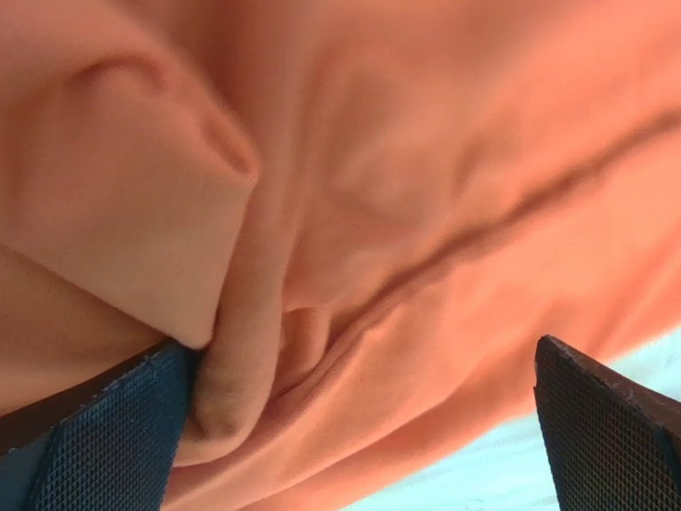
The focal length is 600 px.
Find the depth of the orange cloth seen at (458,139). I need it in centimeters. 15.4 centimeters.
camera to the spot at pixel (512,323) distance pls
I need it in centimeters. 20.1 centimeters.
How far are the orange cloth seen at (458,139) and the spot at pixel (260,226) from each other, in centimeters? 5.6 centimeters.
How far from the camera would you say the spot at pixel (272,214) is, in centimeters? 13.8 centimeters.
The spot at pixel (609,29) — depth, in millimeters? 159 millimeters.
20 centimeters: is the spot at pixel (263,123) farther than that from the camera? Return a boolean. False
